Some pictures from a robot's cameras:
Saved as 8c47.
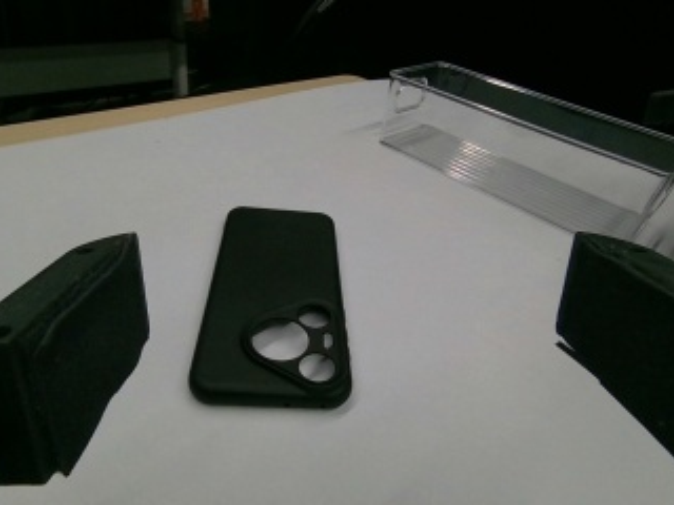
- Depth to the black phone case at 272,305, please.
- 255 mm
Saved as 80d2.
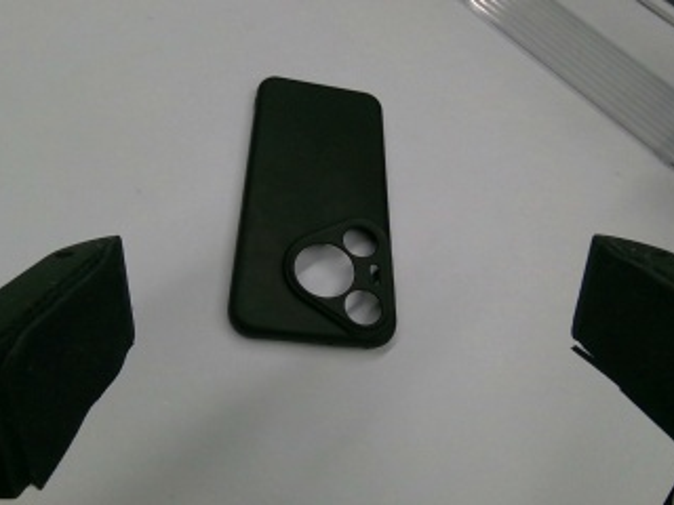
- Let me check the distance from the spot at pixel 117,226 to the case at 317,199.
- 98 mm
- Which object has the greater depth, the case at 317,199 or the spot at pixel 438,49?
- the spot at pixel 438,49
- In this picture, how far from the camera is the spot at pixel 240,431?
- 183 mm
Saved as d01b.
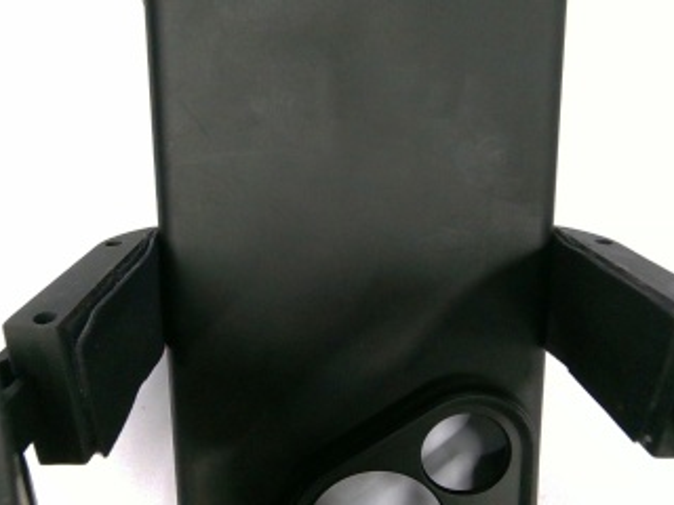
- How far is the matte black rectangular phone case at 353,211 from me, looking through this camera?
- 82 mm
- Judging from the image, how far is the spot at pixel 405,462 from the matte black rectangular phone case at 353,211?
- 48 mm
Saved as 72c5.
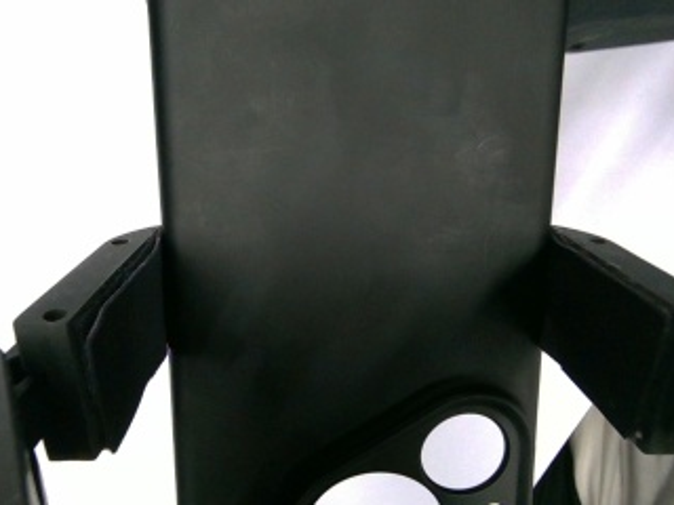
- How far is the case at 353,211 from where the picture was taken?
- 79 mm
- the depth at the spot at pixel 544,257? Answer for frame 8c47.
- 357 mm
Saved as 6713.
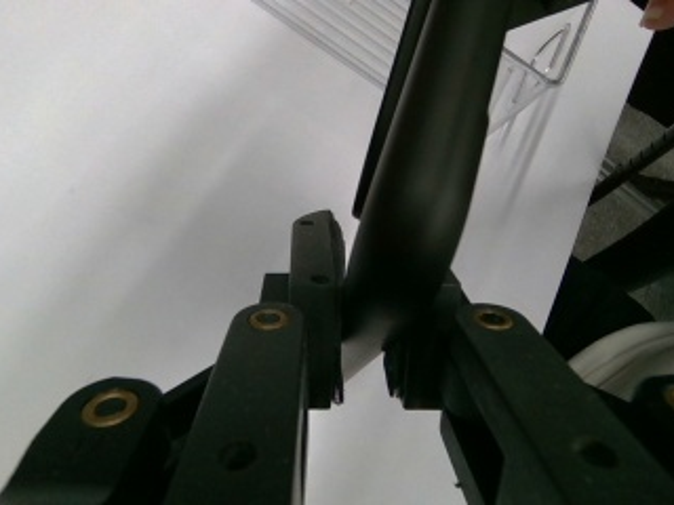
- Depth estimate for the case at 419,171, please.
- 67 mm
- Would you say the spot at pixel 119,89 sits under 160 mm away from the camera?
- no
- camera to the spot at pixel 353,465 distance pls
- 224 mm
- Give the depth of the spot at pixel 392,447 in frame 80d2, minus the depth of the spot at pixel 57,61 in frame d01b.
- 104 mm
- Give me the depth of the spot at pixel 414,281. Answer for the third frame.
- 84 mm
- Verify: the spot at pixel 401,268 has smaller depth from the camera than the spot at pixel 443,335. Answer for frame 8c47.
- no
